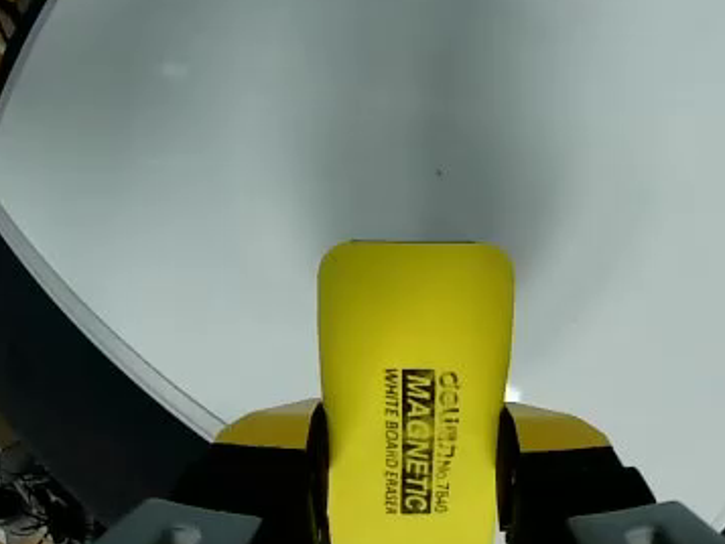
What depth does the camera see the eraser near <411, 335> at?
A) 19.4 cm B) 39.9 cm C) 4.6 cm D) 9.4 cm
D)
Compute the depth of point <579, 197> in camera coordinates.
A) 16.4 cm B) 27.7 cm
A)
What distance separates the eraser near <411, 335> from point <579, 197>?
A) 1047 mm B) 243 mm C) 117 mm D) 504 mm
C)
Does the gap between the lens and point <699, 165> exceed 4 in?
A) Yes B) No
A)
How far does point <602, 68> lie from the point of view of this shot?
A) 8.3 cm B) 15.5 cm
B)
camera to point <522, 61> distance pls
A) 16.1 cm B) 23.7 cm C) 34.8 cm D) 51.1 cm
A)
